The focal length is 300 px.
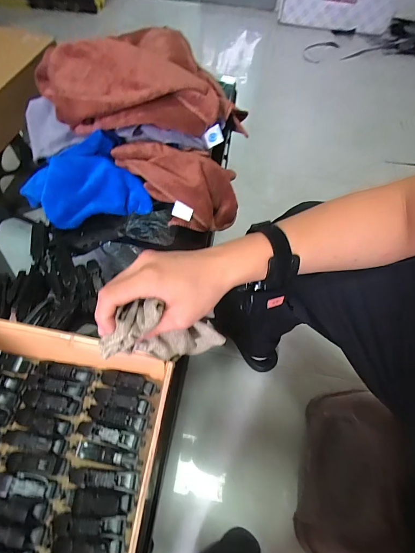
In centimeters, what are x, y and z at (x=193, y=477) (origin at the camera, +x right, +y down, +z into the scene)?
(-3.7, 48.8, 70.2)

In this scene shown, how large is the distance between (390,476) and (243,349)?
41.4 centimetres

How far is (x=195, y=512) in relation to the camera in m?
0.671

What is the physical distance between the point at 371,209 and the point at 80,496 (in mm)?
451

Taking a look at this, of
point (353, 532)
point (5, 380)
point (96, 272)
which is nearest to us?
point (5, 380)

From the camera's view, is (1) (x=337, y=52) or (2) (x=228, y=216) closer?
(2) (x=228, y=216)

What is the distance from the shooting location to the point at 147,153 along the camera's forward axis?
0.496 m

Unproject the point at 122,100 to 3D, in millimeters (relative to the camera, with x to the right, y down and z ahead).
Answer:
(-124, -252, 439)

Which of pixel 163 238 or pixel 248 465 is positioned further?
pixel 163 238

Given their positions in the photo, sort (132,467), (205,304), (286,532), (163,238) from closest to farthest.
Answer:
(205,304), (132,467), (286,532), (163,238)

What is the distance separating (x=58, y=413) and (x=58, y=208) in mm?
313

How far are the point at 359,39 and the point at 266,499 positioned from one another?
280.3 centimetres

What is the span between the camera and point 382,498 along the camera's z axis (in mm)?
482

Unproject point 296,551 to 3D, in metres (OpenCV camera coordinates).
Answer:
(0.194, 0.605, 0.642)

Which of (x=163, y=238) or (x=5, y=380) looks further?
(x=163, y=238)

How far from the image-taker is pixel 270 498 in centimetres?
69.7

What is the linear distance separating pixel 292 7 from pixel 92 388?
9.205ft

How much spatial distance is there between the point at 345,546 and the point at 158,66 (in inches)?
33.04

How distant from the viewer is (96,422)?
33.9 cm

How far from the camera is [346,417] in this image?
0.626m

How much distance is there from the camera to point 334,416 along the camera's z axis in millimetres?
656

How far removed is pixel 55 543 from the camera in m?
0.282

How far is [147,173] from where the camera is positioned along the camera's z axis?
487 mm
